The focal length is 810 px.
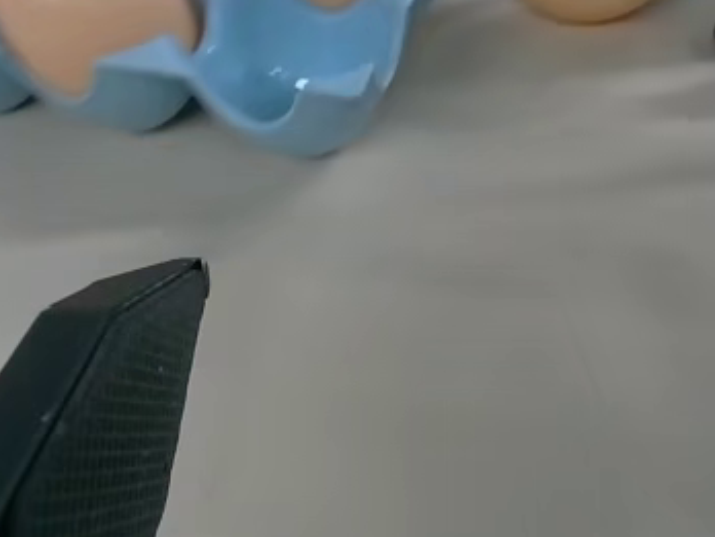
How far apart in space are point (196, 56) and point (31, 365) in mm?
134

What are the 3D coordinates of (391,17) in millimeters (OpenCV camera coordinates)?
(8, -60, 192)

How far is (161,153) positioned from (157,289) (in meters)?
0.130

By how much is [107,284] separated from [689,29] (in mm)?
198

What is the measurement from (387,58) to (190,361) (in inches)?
4.46

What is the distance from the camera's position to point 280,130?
0.179 meters

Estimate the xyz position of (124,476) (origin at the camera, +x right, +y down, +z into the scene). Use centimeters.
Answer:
(-2.1, 1.9, 7.7)

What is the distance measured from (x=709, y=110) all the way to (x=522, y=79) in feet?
0.164

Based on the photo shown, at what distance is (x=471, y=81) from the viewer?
22.1cm

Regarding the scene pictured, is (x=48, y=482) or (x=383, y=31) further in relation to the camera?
(x=383, y=31)

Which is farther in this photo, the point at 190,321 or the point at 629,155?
the point at 629,155

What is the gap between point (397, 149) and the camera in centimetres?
20.2

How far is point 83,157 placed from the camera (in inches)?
8.34

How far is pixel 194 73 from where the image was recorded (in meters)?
0.179

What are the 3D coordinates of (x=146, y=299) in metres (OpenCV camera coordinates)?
(-0.021, 0.003, 0.084)

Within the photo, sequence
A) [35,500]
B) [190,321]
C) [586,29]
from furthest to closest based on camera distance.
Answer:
[586,29] > [190,321] > [35,500]

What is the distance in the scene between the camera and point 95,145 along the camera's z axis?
216 millimetres

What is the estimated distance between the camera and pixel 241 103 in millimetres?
191

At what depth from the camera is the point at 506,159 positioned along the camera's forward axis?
19.2 cm

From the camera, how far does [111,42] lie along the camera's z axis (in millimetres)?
187

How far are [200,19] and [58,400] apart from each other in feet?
0.512

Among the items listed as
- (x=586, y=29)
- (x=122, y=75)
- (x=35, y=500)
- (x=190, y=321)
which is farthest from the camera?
(x=586, y=29)
